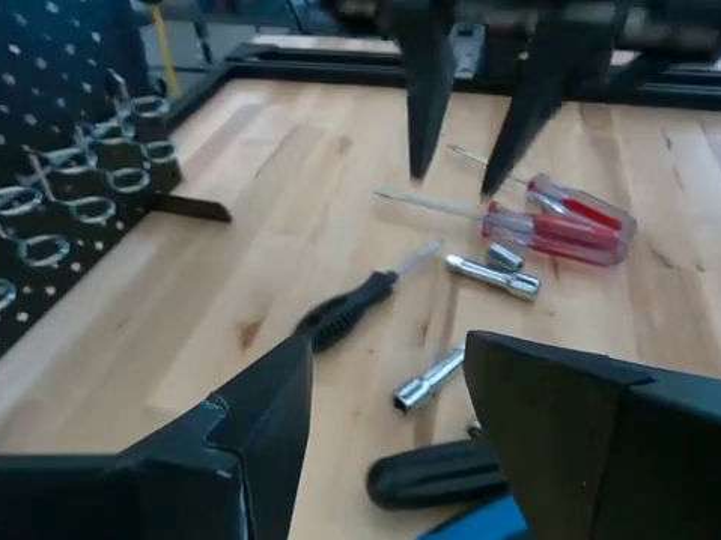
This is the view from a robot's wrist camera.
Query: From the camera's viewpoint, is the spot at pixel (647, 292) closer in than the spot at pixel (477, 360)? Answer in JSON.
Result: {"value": false}
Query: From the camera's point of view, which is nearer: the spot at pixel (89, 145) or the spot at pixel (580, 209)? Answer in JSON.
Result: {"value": "spot at pixel (89, 145)"}
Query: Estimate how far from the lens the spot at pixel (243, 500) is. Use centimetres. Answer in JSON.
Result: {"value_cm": 6}
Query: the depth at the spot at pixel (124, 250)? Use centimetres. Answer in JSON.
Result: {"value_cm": 42}
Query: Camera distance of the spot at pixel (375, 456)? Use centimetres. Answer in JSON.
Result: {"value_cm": 27}
